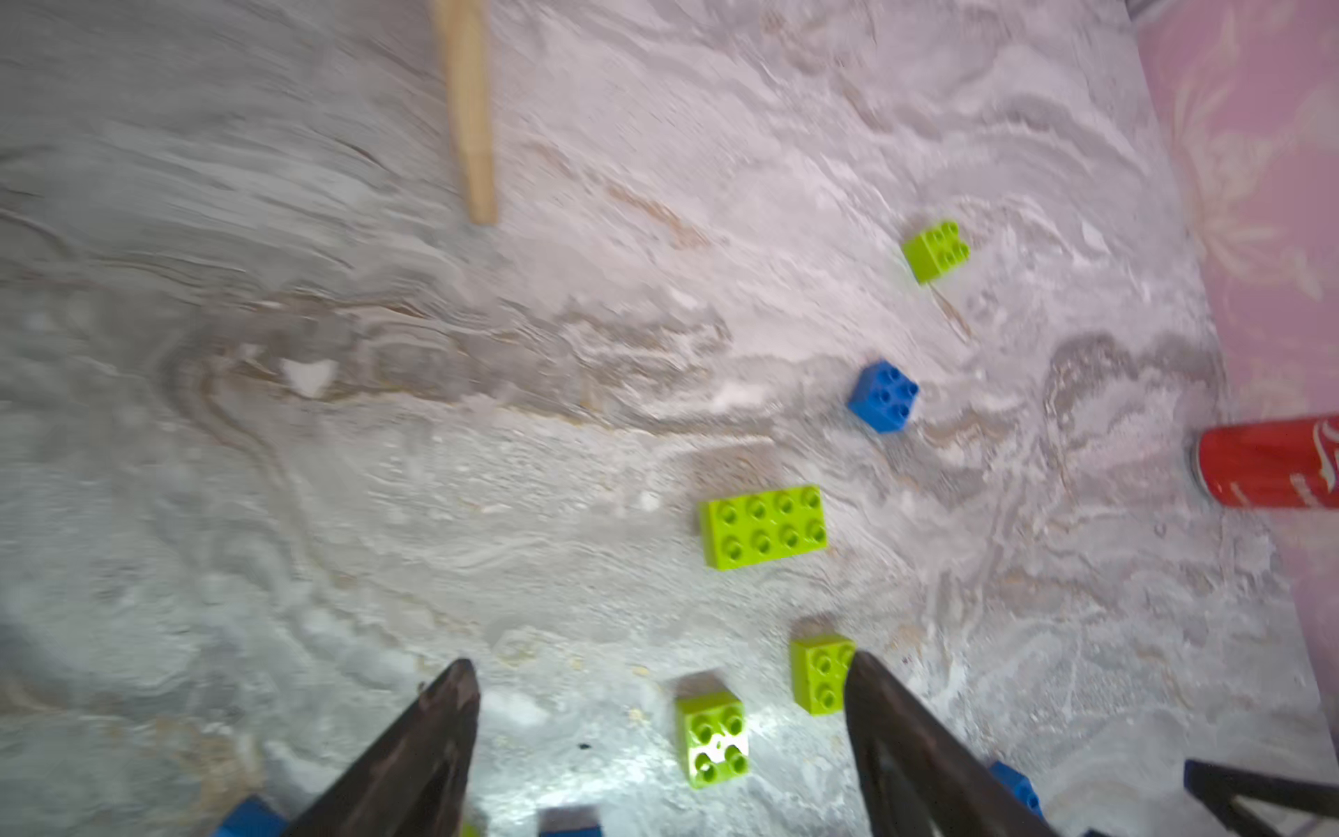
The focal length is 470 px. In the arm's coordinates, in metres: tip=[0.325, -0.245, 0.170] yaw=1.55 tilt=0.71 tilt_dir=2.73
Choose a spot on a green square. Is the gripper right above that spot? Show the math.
Green square: at (711, 737)
Going straight down, the gripper lands at: (570, 570)
Error right in the image ~ 0.069 m
Error up in the image ~ -0.076 m
Image right, in the arm's axes = (cos(yaw), sin(yaw)) = (cos(1.55), sin(1.55)) = (0.021, 1.000)
Image up, in the arm's axes = (-sin(yaw), cos(yaw)) = (-1.000, 0.021)
Move = error right * image right + error up * image up = 0.069 * (0.021, 1.000) + (-0.076) * (-1.000, 0.021) = (0.077, 0.067) m
Target = tip + move = (0.325, -0.245) + (0.077, 0.067) = (0.402, -0.178) m
Length of the move = sqrt(0.077**2 + 0.067**2) = 0.102 m
Lined up (within 0.02 m)? 0.102 >= 0.02, so no
